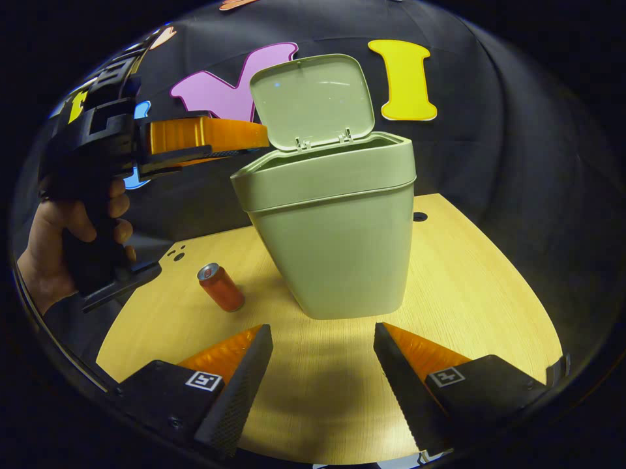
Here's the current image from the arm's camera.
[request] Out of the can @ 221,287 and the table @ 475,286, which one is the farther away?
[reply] the can
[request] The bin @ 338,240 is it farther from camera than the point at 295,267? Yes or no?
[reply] no
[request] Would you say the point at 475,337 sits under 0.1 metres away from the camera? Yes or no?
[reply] no
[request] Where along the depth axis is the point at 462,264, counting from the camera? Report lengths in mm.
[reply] 335 millimetres
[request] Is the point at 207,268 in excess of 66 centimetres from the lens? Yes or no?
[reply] no
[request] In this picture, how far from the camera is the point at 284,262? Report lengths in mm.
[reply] 250 millimetres
